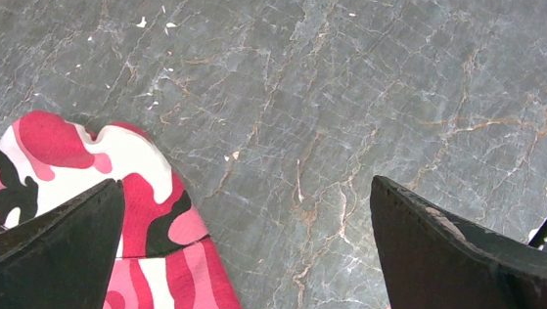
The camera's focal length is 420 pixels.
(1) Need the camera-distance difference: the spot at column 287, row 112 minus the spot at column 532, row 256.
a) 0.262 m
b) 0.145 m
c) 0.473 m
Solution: a) 0.262 m
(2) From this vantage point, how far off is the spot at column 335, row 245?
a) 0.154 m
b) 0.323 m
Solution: b) 0.323 m
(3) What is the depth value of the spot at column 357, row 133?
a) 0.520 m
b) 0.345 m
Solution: b) 0.345 m
